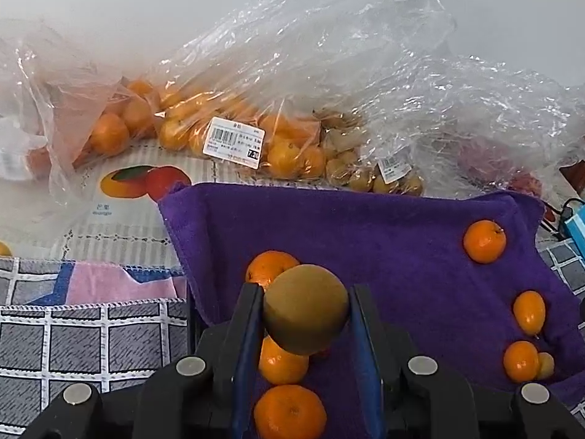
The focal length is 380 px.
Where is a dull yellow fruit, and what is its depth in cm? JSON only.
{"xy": [305, 305], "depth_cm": 10.7}
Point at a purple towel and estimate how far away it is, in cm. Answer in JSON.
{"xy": [401, 247], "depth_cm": 33.3}
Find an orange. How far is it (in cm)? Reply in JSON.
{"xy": [288, 413], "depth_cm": 18.1}
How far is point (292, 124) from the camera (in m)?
0.360
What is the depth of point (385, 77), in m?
0.360
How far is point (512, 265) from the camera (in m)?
0.341
